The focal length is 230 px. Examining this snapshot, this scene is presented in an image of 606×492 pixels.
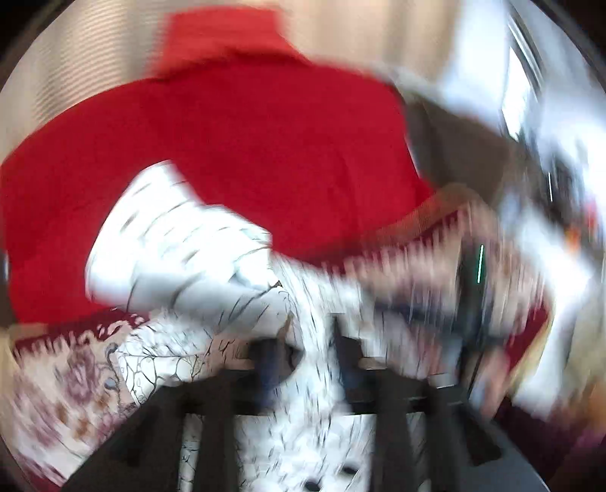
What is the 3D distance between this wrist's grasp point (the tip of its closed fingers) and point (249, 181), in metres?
0.457

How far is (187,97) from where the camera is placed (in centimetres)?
41.6

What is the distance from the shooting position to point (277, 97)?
0.489 metres

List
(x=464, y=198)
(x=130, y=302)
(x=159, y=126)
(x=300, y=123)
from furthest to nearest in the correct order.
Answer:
1. (x=464, y=198)
2. (x=300, y=123)
3. (x=159, y=126)
4. (x=130, y=302)

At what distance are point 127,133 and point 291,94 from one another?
1.415ft

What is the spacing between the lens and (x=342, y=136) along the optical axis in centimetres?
57.8

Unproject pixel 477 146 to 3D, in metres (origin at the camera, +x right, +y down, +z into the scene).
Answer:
(0.708, -0.456, 0.661)

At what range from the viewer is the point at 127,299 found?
0.339 ft

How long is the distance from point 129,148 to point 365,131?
25.56 inches

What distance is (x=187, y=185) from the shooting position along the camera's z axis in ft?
1.527

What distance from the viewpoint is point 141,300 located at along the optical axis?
0.108 metres

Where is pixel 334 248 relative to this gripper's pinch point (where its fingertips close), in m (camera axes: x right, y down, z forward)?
(0.081, -0.062, 0.461)

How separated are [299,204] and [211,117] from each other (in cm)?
31.6

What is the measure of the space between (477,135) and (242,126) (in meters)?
0.883

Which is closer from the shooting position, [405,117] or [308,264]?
[308,264]

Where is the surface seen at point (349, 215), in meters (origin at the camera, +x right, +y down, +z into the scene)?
(0.124, -0.118, 0.607)

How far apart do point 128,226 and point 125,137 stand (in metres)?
0.504

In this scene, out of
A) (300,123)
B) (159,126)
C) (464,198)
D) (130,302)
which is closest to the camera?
(130,302)

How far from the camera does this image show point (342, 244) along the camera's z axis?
0.605 m

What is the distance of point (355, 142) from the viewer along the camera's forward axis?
59.7cm

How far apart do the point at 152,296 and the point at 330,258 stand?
1.556 feet

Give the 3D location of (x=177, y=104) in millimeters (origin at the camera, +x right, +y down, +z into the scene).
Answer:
(-305, -377, 412)

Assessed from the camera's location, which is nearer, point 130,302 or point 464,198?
point 130,302

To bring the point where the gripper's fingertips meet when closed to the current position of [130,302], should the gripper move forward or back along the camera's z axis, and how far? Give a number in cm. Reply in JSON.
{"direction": "back", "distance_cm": 2.6}

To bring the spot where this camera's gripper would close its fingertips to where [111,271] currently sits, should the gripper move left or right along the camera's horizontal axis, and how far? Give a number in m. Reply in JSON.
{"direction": "left", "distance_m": 0.108}

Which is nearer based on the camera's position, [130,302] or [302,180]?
[130,302]

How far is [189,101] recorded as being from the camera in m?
0.421
